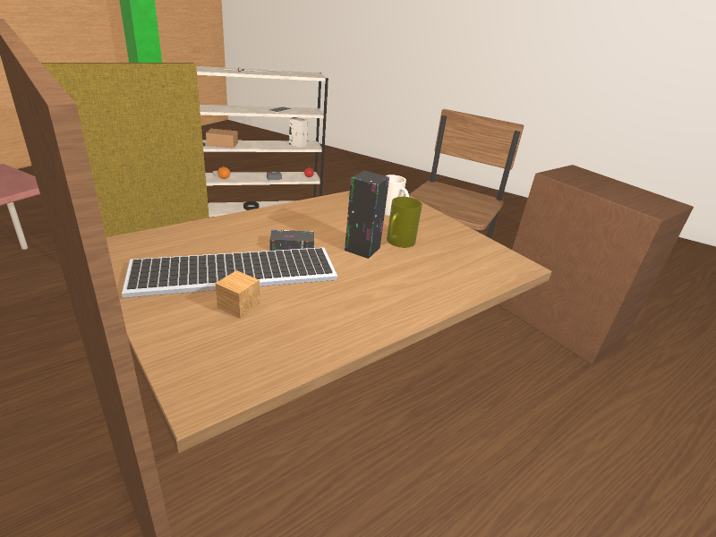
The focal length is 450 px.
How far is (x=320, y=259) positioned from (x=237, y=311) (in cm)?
26.0

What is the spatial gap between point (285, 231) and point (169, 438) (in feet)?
2.922

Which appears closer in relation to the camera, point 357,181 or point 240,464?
point 357,181

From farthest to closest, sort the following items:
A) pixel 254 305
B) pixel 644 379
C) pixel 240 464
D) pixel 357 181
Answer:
pixel 644 379
pixel 240 464
pixel 357 181
pixel 254 305

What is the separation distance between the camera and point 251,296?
2.888 feet

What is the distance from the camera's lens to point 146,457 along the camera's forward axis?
1.963ft

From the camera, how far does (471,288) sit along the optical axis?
1.038 metres

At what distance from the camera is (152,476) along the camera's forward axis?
0.621 metres

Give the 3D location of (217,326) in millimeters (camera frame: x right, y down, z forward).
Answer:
(-262, 107, 845)

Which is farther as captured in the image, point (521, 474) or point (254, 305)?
point (521, 474)

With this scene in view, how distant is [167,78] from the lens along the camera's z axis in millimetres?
2066

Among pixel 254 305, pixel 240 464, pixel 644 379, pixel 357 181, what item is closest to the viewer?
pixel 254 305

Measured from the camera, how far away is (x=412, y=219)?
113.8 centimetres

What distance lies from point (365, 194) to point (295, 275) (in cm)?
24.3

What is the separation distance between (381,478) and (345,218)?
0.843 m

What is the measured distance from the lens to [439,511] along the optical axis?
54.68 inches

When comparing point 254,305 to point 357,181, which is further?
point 357,181

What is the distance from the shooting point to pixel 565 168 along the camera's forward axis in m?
2.117

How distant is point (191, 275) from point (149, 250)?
0.178m

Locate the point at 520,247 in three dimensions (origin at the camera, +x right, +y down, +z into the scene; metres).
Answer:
(0.779, -0.101, 2.183)

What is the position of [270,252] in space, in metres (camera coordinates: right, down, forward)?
(-0.203, -0.036, 1.058)

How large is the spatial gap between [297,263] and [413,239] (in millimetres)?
325

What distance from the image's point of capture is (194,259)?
3.294 feet
